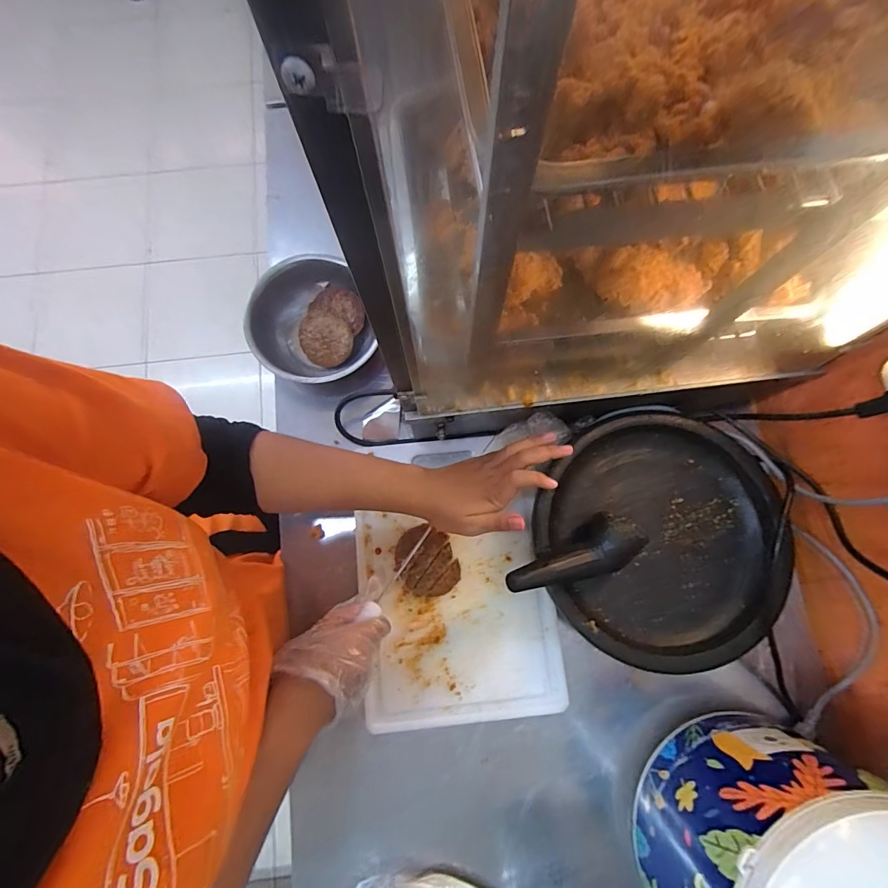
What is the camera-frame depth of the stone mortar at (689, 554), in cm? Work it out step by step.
Opposite edges: (533, 542), (794, 542)
Physical size across the view ≈ 32.2 cm
Size in pixels = 794 − 533 = 261 px
Focal length ≈ 420 px
Depth = focal length × physical size ÷ size in pixels = 420 × 32.2 ÷ 261 = 51.8 cm
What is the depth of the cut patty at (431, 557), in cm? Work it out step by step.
Opposite edges: (425, 525), (425, 598)
Physical size across the view ≈ 9.4 cm
Size in pixels = 598 − 525 = 73 px
Depth = focal length × physical size ÷ size in pixels = 420 × 9.4 ÷ 73 = 54.1 cm
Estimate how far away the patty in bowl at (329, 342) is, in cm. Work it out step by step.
Opposite edges: (326, 309), (326, 369)
Physical size across the view ≈ 8.4 cm
Size in pixels = 369 − 309 = 60 px
Depth = focal length × physical size ÷ size in pixels = 420 × 8.4 ÷ 60 = 58.8 cm
